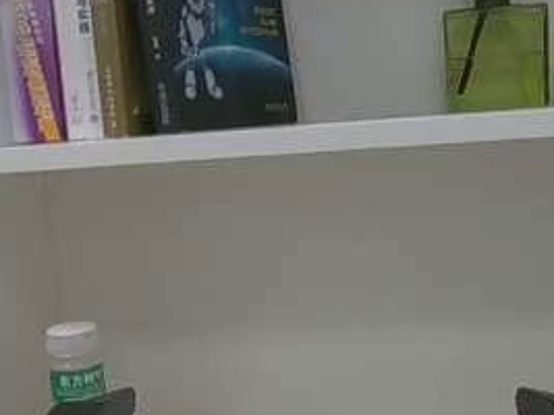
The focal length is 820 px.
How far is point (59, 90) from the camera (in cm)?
63.0
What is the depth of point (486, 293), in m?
0.78
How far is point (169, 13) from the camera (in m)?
0.60
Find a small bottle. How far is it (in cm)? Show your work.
Location: (71, 341)
Edge pixels: (50, 364), (99, 359)
Apparent span = sqrt((99 - 50)^2 + (364 - 359)^2) = 49 px
Physical span: about 3.7 cm
Depth = focal length * physical span / apparent span = 820 * 3.7 / 49 = 61.9 cm
